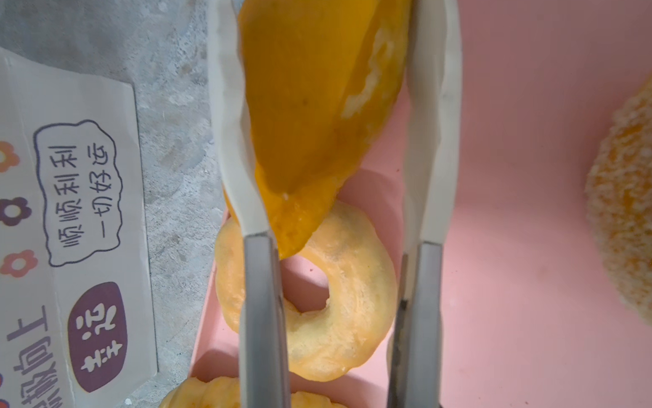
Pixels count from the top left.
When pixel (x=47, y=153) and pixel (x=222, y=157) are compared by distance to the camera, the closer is pixel (x=222, y=157).
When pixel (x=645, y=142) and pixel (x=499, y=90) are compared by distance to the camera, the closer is pixel (x=645, y=142).
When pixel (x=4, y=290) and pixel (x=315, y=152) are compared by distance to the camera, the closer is pixel (x=315, y=152).
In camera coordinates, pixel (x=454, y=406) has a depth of 153 mm.
